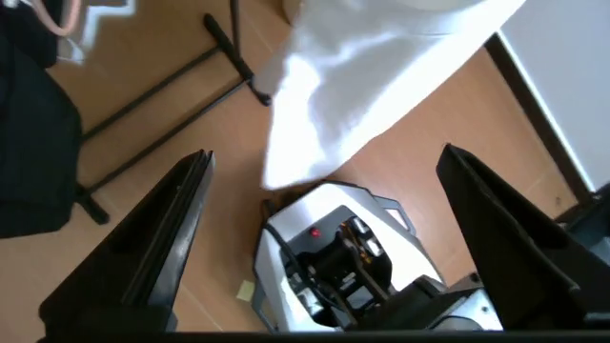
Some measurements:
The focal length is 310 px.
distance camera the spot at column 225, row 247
Around 126 cm.
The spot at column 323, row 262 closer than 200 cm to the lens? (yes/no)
yes
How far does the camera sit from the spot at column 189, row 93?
Depth: 121 cm.
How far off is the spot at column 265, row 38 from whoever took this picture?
127 cm or so.
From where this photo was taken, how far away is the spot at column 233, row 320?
It's about 127 cm away.
